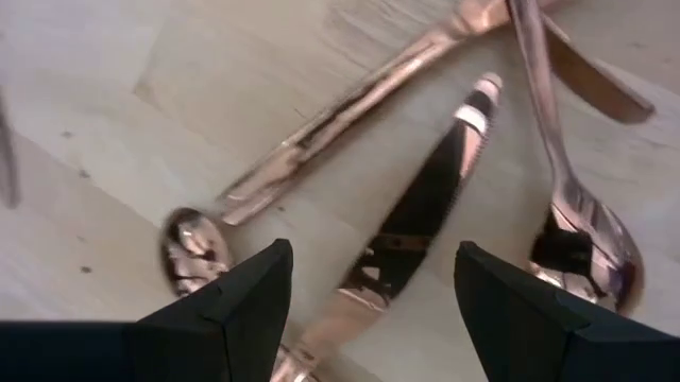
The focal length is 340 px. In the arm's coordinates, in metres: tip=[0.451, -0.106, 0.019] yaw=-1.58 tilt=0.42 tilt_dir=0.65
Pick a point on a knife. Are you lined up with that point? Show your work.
Knife: pixel (409, 229)
Going straight down, the gripper lands at: (380, 244)
Error right in the picture: about 0.010 m
Error up in the picture: about 0.005 m
Picture right, in the arm's axes = (cos(yaw), sin(yaw)) = (cos(-1.58), sin(-1.58)) = (-0.009, -1.000)
Picture up, in the arm's axes = (-sin(yaw), cos(yaw)) = (1.000, -0.009)
Move = error right * picture right + error up * picture up = 0.010 * (-0.009, -1.000) + 0.005 * (1.000, -0.009) = (0.005, -0.010) m
Target = tip + move = (0.451, -0.106) + (0.005, -0.010) = (0.456, -0.116) m
Distance to move = sqrt(0.005^2 + (-0.010)^2) = 0.011 m
Lined up (within 0.02 m)? 0.011 < 0.02, so yes
